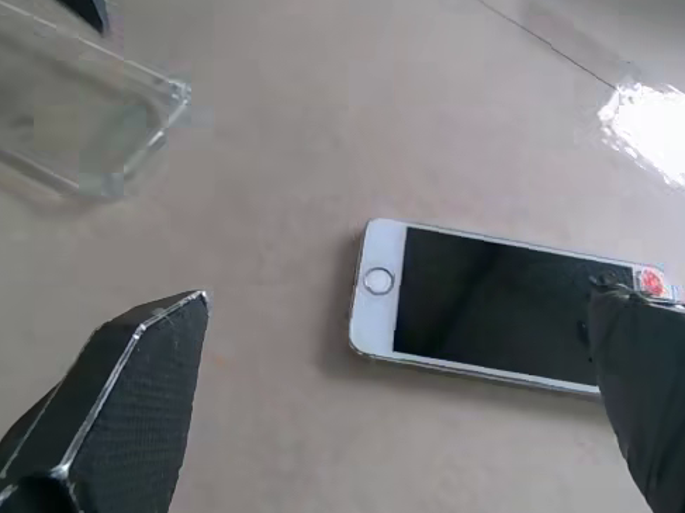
* **pixel (172, 44) depth from viewpoint (centimetres):** 27.2
* **pixel (156, 443) depth from viewpoint (centimetres):** 7.8
* **pixel (341, 138) depth from viewpoint (centimetres):** 25.2
* **pixel (405, 399) depth from viewpoint (centimetres):** 19.1
